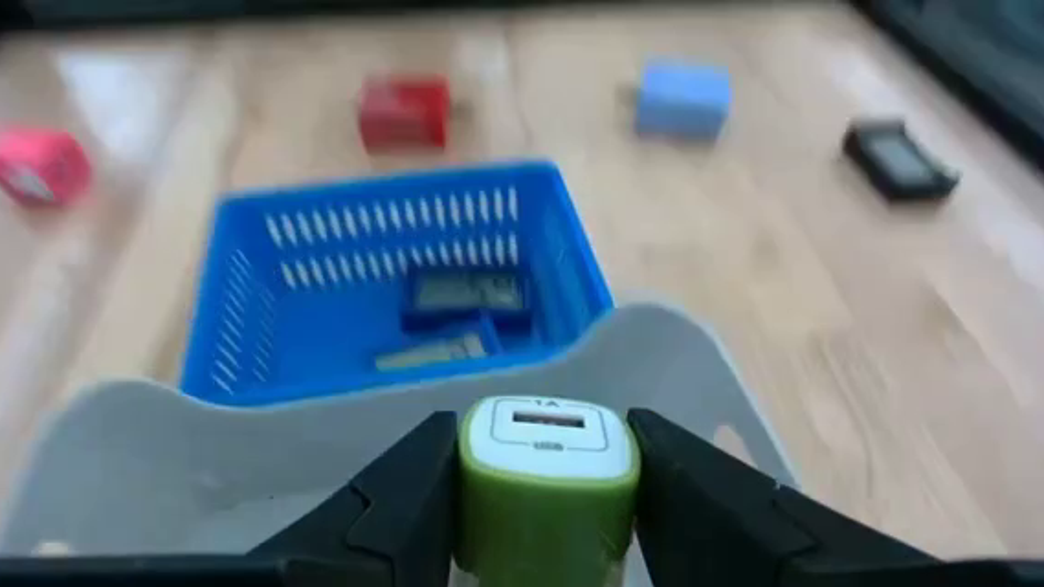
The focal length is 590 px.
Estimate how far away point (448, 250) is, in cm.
28.4
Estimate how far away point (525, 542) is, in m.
0.084
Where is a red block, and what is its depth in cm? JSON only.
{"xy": [32, 158], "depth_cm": 32.2}
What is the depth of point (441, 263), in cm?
28.6
